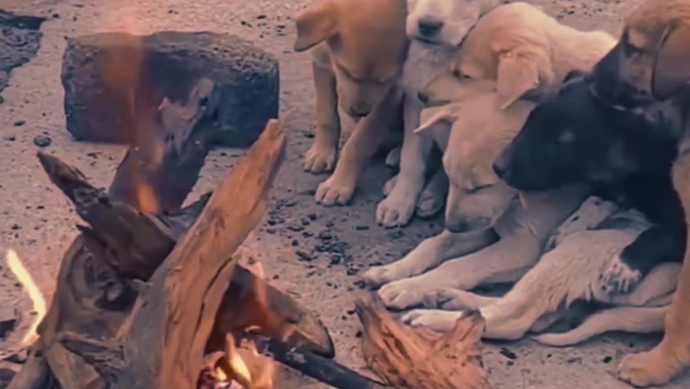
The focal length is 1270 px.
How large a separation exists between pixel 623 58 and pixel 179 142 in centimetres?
134

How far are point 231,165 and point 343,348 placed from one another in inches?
54.4

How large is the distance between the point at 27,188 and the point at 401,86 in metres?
1.47

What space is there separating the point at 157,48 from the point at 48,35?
1.42m

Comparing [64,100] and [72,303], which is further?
[64,100]

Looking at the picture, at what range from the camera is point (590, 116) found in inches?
157

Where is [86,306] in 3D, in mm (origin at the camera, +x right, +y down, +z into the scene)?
(-661, 285, 3221)

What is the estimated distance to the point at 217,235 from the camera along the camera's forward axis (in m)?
2.99

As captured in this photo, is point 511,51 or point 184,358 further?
point 511,51

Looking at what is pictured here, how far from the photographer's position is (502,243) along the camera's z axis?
4213mm

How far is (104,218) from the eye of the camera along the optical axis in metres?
2.98

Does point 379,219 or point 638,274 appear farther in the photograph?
point 379,219

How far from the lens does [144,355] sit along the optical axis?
2.79 meters

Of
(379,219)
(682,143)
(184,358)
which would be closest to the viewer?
(184,358)

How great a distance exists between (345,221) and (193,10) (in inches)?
90.6

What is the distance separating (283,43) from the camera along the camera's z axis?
6269 millimetres

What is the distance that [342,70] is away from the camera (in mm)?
4584

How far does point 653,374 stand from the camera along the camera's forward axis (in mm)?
3723

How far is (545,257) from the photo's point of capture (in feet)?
13.2

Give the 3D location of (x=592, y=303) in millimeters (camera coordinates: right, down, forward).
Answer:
(787, 346, 4029)

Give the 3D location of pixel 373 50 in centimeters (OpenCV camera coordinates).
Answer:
(10, -51, 454)

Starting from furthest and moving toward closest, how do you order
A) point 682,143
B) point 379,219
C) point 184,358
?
point 379,219 → point 682,143 → point 184,358

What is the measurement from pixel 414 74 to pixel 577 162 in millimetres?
728
